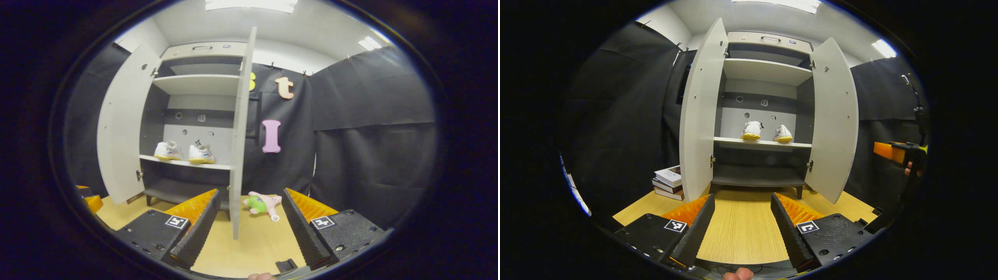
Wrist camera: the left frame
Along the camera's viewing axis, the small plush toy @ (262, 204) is 64 cm out.
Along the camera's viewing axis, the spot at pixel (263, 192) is 105 cm out.
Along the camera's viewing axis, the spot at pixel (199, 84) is 58 cm out.
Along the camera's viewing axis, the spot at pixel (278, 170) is 107 cm out.
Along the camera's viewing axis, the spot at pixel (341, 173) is 78 cm out.
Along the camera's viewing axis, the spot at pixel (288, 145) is 108 cm out.
